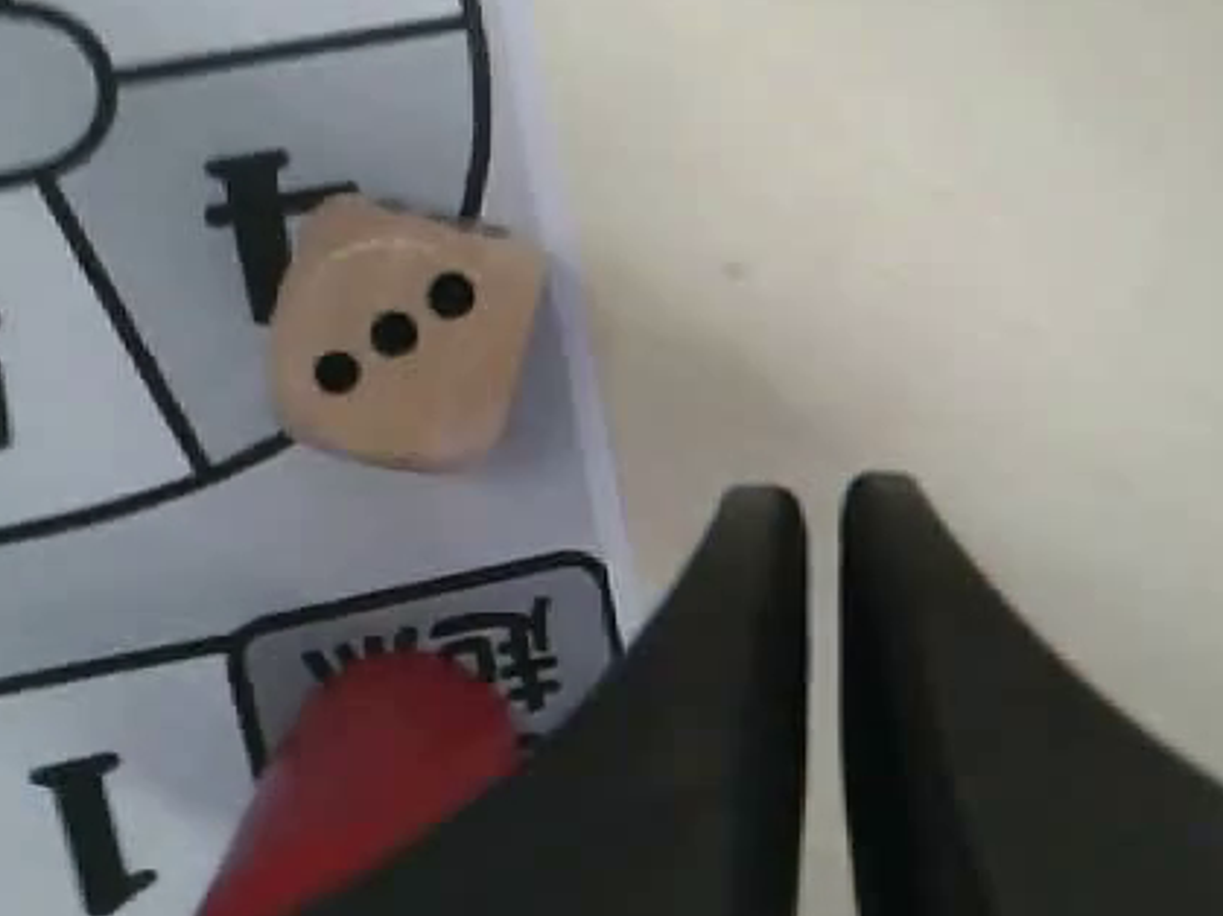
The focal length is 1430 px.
Measured from the camera, the die at pixel <401, 325> is 174 mm away.
To fit around the die at pixel <401, 325>, the fingers should spread 29 mm.
